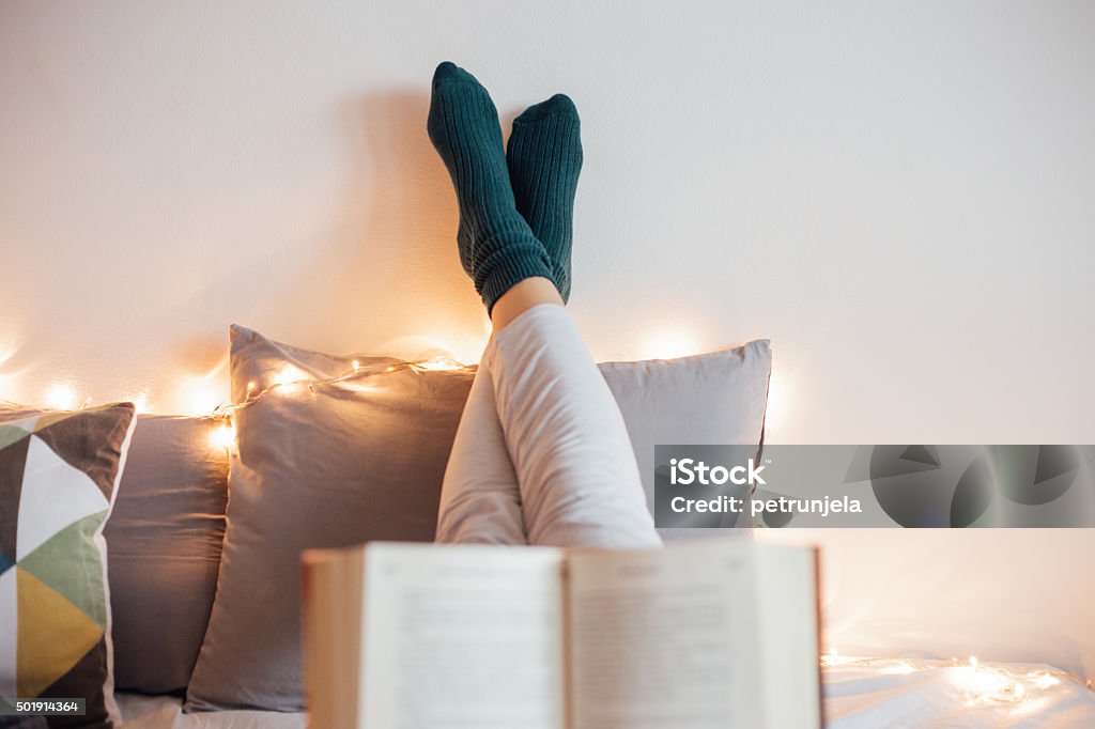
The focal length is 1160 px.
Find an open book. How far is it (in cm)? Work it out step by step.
Position in the image: (561, 639)
Opposite edges: (308, 639), (816, 639)
Span in pixels = 816 - 308 = 508 px
Physical span ≈ 27.4 cm
Distance from the camera = focal length × physical span / span in pixels = 1160 × 27.4 / 508 = 62.6 cm
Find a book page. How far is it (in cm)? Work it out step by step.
Position in the image: (463, 638)
Opposite edges: (365, 632), (561, 645)
Span in pixels = √((561 - 365)² + (645 - 632)²) = 196 px
Physical span ≈ 10.7 cm
Distance from the camera = focal length × physical span / span in pixels = 1160 × 10.7 / 196 = 63.3 cm
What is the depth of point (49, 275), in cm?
131.5
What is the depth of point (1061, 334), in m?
1.233
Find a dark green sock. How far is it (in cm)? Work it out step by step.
Position in the image: (481, 186)
Opposite edges: (446, 61), (509, 287)
Span in pixels = √((509 - 446)² + (287 - 61)²) = 235 px
Physical span ≈ 24.3 cm
Distance from the camera = focal length × physical span / span in pixels = 1160 × 24.3 / 235 = 119.9 cm
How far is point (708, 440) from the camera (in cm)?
110.2
